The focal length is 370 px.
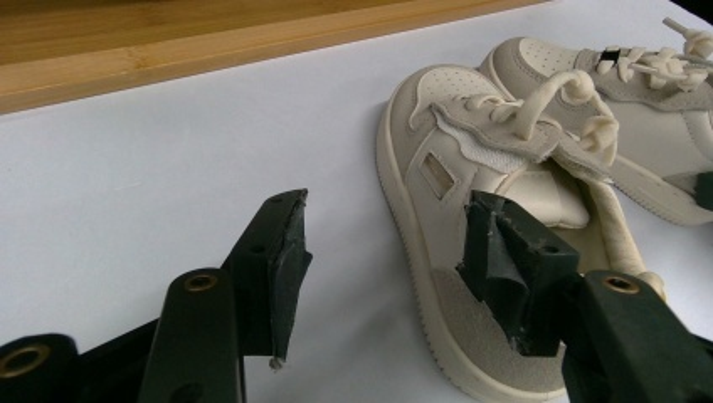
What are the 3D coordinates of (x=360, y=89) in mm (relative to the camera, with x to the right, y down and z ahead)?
(2, -68, 222)

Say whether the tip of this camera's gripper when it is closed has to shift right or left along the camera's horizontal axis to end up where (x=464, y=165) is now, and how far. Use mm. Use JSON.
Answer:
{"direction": "right", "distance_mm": 24}

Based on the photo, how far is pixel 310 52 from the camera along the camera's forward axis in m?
0.231

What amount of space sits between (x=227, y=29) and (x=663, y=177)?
0.267 metres

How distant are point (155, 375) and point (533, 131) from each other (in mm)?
105

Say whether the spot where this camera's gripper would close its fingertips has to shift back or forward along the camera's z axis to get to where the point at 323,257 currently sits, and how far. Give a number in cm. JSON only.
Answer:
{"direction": "forward", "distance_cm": 4.4}

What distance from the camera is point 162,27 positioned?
8.17 inches

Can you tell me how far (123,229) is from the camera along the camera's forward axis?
14.5 centimetres

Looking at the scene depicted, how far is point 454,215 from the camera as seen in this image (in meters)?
0.110

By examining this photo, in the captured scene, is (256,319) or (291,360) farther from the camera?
(291,360)

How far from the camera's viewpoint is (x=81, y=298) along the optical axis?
0.129m

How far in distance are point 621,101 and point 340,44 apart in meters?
0.170

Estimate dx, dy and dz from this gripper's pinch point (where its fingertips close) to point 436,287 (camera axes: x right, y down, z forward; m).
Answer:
(0.016, 0.021, 0.005)

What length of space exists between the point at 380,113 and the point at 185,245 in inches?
5.05

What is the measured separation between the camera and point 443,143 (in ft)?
0.419

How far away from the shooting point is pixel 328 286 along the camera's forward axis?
0.495 ft

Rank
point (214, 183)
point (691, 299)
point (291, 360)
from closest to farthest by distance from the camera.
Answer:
1. point (291, 360)
2. point (214, 183)
3. point (691, 299)

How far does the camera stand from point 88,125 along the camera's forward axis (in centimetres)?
16.8

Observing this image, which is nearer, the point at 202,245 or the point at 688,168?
the point at 202,245

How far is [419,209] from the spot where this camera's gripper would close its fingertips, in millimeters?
28

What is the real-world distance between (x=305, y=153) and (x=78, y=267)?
10.5 cm

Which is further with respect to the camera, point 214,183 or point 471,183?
point 214,183

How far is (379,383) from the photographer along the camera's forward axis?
135 millimetres

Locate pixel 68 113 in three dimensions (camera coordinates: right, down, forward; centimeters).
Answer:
(-13.5, -4.1, 16.9)

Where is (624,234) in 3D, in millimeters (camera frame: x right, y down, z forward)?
(77, 9, 104)

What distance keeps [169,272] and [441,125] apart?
0.386 ft

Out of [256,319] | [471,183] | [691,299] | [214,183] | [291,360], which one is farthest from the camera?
[691,299]
